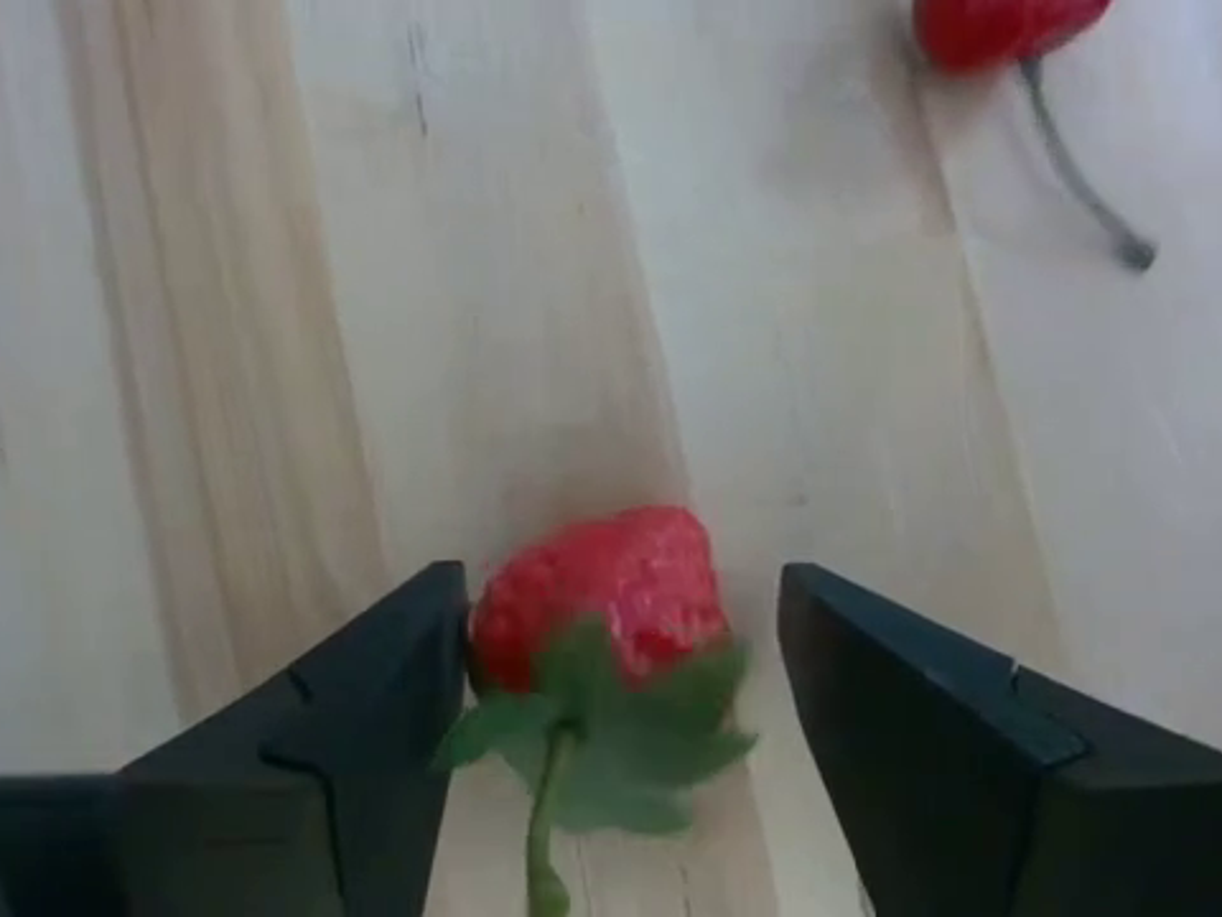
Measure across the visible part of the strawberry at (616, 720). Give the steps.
Physical size ≈ 4.2 cm
Edge pixels: (517, 556), (682, 829)
Size in pixels = √((682 − 517)² + (829 − 556)²) = 319 px
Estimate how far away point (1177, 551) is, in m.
0.112
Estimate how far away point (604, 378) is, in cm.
11.6
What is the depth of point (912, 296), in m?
0.116
